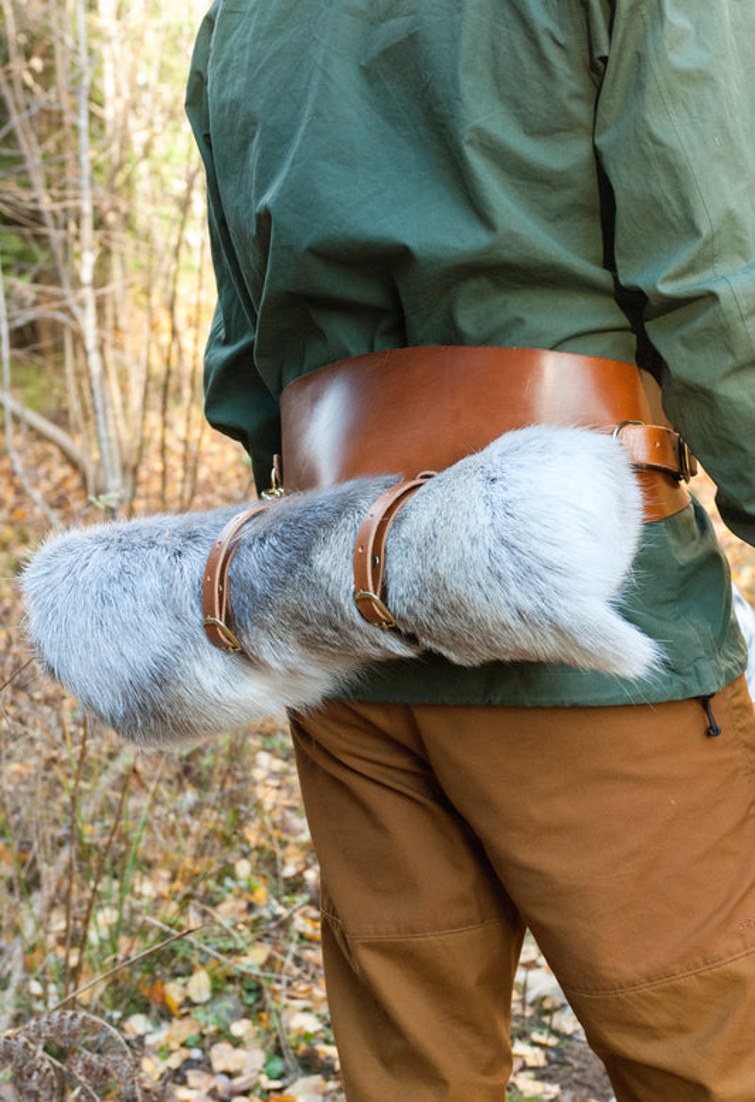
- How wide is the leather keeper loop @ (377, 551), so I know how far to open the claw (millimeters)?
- 24 mm
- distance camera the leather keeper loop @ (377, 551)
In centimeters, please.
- 117 cm
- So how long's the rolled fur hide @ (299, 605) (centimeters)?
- 49 cm
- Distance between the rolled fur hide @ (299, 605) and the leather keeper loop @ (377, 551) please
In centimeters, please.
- 9 cm
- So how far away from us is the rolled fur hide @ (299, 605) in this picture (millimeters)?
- 1223 mm
